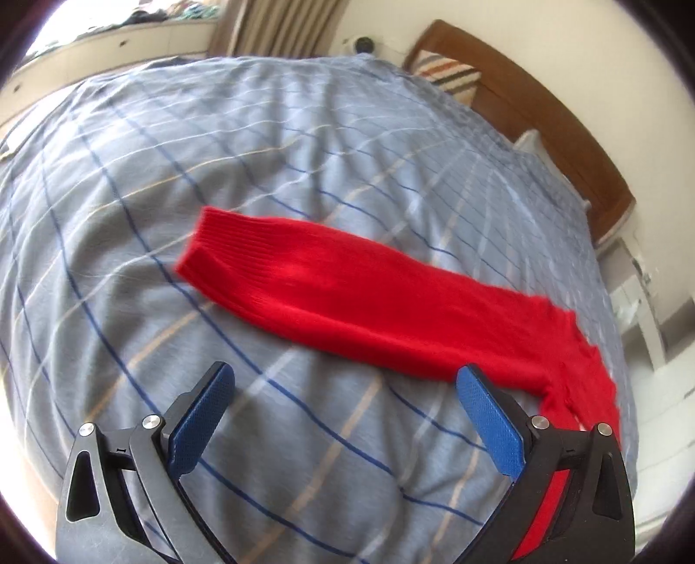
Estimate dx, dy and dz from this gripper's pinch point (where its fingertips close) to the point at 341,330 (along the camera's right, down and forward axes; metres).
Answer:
(-0.001, -0.012, 0.012)

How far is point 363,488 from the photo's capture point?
0.337 feet

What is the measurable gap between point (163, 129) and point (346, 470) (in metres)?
0.295

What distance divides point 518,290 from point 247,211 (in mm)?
305

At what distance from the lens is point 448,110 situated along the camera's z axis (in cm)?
84.7

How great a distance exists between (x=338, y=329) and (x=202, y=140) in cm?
19.9

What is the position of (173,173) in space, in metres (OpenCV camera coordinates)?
(-0.122, -0.082, 0.152)

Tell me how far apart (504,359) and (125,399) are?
0.256 m

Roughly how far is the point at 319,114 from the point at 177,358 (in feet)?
1.055

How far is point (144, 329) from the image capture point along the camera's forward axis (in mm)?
102

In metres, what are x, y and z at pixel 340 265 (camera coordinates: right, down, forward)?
(-0.002, -0.014, 0.170)

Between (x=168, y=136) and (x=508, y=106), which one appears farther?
(x=508, y=106)

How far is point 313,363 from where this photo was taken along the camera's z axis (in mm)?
132

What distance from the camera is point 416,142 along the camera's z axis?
38.6 centimetres

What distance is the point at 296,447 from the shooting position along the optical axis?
0.336 ft

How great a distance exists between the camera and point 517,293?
0.841 feet

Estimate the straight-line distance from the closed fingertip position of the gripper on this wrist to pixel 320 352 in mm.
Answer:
14

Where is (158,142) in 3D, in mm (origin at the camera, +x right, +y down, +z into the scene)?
(-156, -123, 161)

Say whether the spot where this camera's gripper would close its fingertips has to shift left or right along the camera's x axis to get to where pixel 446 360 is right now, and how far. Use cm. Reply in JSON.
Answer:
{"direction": "right", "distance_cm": 6.7}

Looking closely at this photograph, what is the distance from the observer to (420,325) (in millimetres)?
176

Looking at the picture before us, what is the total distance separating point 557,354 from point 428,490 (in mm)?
255

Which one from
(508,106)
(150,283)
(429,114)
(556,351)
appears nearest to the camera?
(150,283)

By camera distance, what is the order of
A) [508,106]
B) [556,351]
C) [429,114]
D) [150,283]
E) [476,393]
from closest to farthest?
[476,393] < [150,283] < [556,351] < [429,114] < [508,106]

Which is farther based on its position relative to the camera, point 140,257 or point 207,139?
point 207,139

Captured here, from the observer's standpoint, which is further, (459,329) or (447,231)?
(447,231)

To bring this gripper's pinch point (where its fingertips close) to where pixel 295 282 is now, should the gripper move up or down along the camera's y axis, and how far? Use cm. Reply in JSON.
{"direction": "up", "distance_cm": 3.8}

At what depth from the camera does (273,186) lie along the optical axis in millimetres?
199
